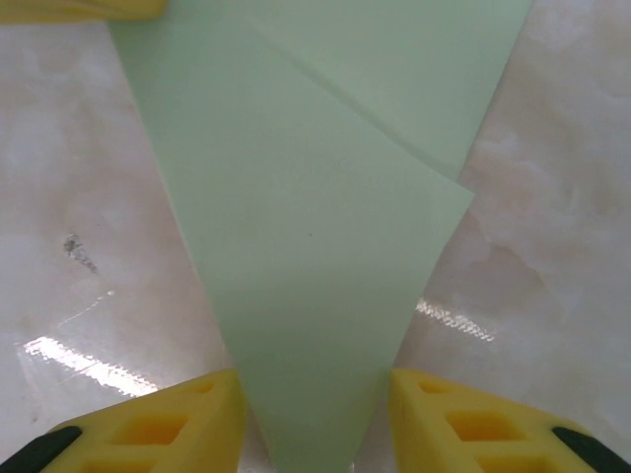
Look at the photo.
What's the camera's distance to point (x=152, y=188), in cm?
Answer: 10.7 cm
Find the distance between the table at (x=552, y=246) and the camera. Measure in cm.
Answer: 11.0 cm
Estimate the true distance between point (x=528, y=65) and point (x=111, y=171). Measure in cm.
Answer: 12.2 cm
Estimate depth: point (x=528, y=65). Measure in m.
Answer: 0.110 m
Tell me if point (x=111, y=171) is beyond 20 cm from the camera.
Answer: nope
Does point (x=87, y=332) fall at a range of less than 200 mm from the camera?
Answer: yep
